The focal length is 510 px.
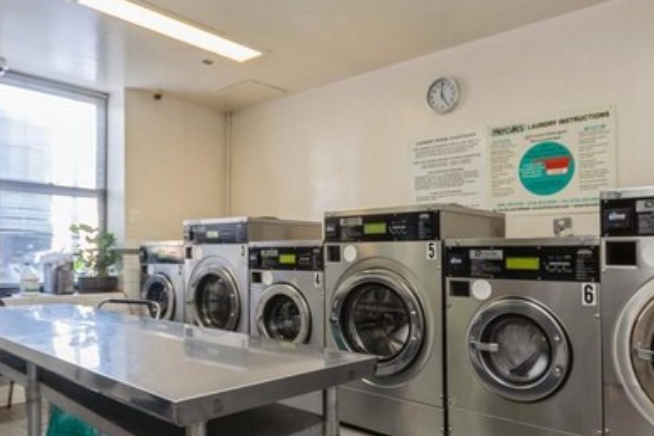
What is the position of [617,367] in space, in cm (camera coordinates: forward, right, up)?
(207, 119, -62)

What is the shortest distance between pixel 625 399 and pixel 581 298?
435 mm

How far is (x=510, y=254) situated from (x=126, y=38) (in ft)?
9.82

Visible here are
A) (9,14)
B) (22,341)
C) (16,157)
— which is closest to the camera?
(22,341)

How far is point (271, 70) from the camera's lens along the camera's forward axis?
14.2 ft

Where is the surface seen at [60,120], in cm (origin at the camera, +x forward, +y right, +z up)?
(478, -246, 89)

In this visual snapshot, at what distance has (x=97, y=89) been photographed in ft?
16.4

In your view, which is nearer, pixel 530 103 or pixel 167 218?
pixel 530 103

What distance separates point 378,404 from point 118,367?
1.90m

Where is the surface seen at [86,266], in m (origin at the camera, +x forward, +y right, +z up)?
(4.53, -2.17, -0.45)

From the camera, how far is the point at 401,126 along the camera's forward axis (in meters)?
4.12

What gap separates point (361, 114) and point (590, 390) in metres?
2.89

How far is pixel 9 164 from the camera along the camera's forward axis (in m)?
4.34

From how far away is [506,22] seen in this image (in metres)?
3.50

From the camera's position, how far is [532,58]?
3.51 meters

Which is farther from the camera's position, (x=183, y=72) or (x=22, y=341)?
(x=183, y=72)

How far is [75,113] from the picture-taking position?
4.90 metres

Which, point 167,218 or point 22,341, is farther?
point 167,218

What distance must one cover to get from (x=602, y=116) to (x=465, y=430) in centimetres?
205

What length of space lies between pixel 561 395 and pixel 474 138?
202cm

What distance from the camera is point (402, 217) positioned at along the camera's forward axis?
286cm

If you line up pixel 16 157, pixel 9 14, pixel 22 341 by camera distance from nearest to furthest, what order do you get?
pixel 22 341 < pixel 9 14 < pixel 16 157

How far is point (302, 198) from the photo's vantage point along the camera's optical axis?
480 centimetres
